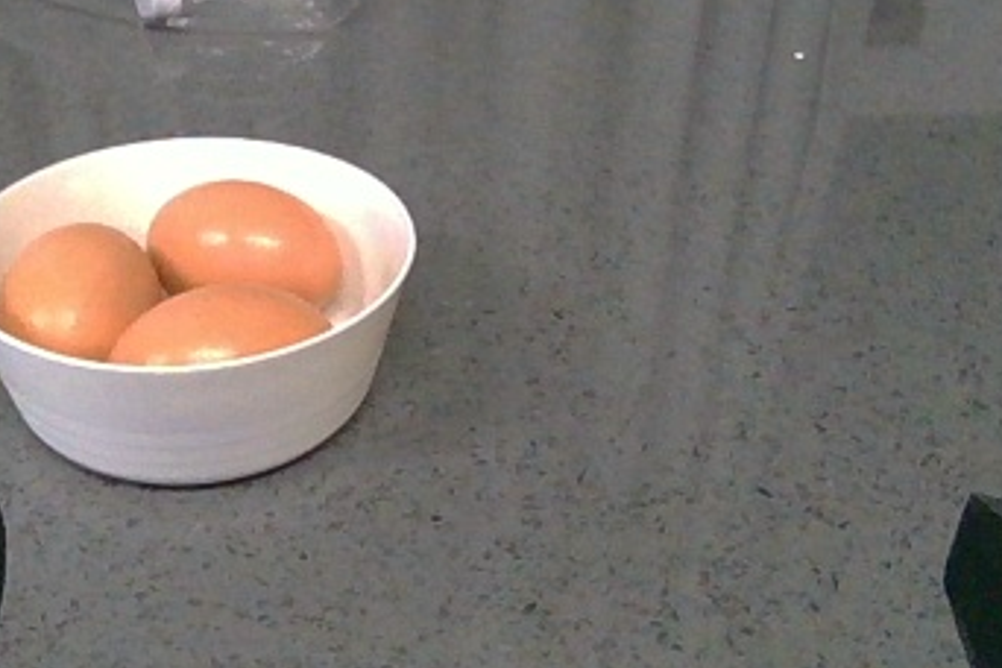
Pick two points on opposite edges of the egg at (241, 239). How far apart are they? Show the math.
Real span: about 5.6 cm
Opposite edges: (151, 229), (343, 251)
Apparent span = sqrt((343 - 151)^2 + (251 - 229)^2) = 193 px
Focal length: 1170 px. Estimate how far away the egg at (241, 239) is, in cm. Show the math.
Distance from the camera = focal length * real span / apparent span = 1170 * 5.6 / 193 = 33.9 cm
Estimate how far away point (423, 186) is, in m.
0.439
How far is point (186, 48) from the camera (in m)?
0.563
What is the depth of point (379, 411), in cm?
31.9
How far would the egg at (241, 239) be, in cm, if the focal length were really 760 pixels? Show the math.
Distance from the camera = focal length * real span / apparent span = 760 * 5.6 / 193 = 22.1 cm
